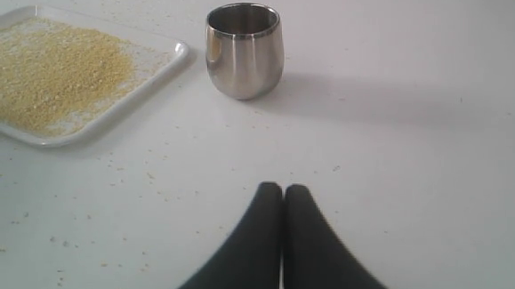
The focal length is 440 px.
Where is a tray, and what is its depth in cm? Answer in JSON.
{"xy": [133, 94], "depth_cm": 45.9}
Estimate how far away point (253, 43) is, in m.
0.418
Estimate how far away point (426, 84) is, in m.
0.485
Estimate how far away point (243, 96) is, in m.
0.451
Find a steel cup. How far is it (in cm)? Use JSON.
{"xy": [243, 52], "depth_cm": 41.9}
